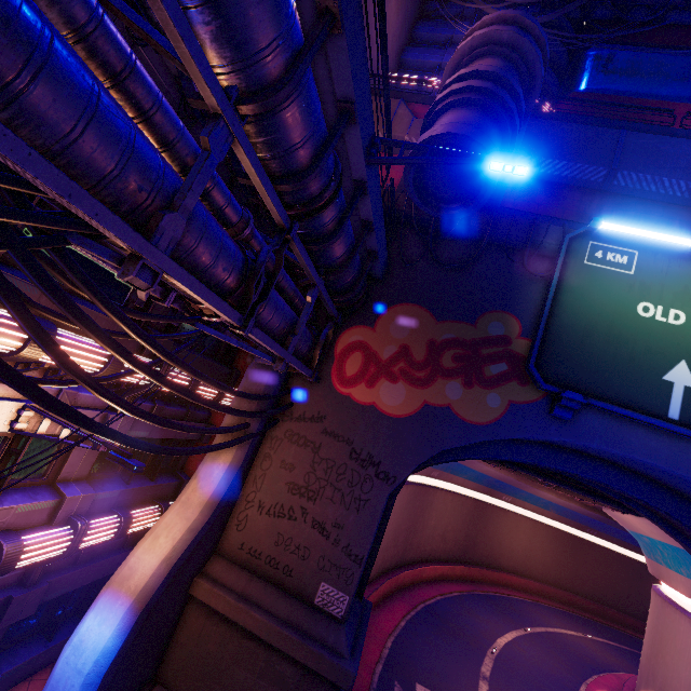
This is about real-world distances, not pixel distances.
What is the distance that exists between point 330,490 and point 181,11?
1115 cm

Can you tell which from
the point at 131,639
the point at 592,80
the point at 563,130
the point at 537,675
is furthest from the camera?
the point at 592,80

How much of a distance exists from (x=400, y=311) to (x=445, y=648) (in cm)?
2128

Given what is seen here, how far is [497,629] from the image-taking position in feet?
85.6

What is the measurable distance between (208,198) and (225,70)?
7.07ft

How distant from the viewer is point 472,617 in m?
26.6

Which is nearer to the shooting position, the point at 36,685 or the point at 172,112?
the point at 172,112

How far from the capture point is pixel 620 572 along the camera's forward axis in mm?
42438

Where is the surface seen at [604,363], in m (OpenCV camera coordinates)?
(7.64, 0.53, 10.20)

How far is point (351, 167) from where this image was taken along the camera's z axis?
25.6ft

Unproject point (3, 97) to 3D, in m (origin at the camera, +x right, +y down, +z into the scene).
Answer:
(-2.80, -2.03, 2.83)

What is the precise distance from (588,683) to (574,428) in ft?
83.6

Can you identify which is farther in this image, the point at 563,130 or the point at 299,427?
the point at 563,130

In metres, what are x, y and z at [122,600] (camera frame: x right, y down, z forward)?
(-5.08, 5.82, 7.88)

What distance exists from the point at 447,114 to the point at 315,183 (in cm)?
590

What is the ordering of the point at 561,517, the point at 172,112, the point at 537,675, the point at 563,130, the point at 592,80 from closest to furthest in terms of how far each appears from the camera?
1. the point at 172,112
2. the point at 563,130
3. the point at 537,675
4. the point at 592,80
5. the point at 561,517

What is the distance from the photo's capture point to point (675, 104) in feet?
79.9

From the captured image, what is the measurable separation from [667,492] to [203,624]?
1555 cm

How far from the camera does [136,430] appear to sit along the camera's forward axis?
34.7 feet

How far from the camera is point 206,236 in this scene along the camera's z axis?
531 centimetres

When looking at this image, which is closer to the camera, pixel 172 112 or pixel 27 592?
pixel 172 112

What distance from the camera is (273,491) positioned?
11398 millimetres

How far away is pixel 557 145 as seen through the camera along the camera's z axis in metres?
14.8
